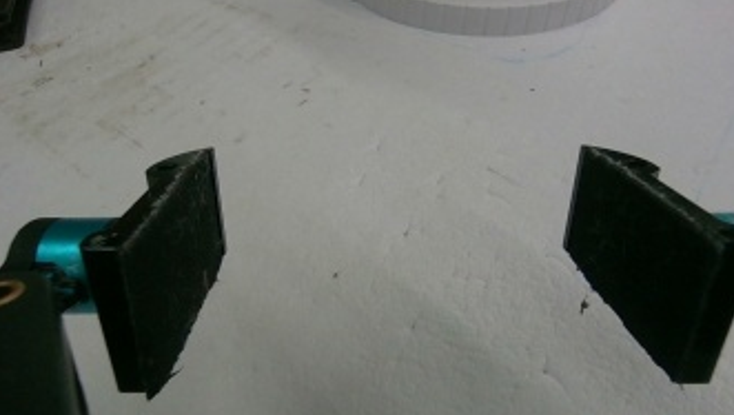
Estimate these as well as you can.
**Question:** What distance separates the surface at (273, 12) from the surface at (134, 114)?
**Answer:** 9.6 cm

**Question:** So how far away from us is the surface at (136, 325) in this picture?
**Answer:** 7.0 cm

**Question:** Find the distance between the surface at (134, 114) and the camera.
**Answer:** 20.4 cm

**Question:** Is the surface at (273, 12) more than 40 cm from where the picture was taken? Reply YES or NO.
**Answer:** NO

